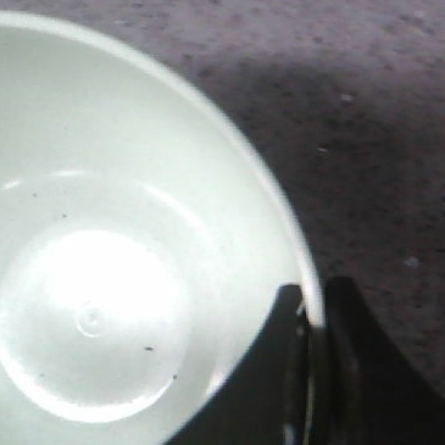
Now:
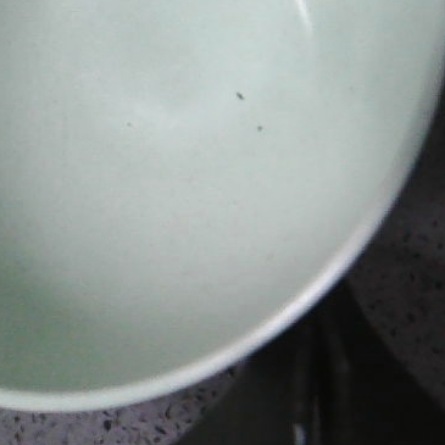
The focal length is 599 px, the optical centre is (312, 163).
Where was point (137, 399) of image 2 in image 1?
out of view
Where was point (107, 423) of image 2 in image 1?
out of view
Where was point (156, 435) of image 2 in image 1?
out of view
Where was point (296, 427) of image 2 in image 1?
on the gripper
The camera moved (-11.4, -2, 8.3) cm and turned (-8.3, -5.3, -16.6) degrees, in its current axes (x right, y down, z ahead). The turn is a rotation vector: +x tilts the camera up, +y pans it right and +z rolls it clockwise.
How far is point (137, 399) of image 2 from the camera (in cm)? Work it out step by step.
Same point in image 1: out of view, so can't triangulate
Depth ≈ 9.2 cm
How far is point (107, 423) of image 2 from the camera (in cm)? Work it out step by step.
Same point in image 1: out of view, so can't triangulate
Depth ≈ 15.3 cm
